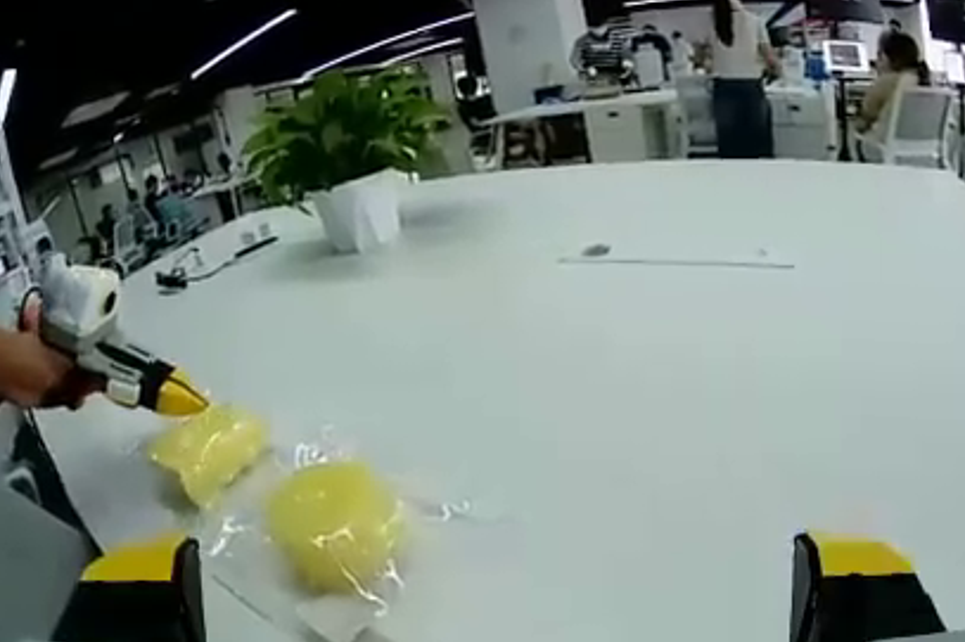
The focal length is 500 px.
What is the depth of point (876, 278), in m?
0.421
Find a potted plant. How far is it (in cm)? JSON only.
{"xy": [328, 155], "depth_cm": 76.4}
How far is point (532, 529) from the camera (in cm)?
27.0
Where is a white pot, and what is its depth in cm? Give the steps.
Pixel: (359, 214)
Opposite edges: (326, 226), (396, 203)
Span in the image = √((396 - 326)² + (226 - 203)²) = 74 px
True span ≈ 13.2 cm
Depth = focal length · true span / span in the image = 500 · 13.2 / 74 = 89.2 cm
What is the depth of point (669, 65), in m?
4.907
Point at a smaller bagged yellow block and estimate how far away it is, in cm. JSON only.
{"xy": [333, 517], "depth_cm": 24.9}
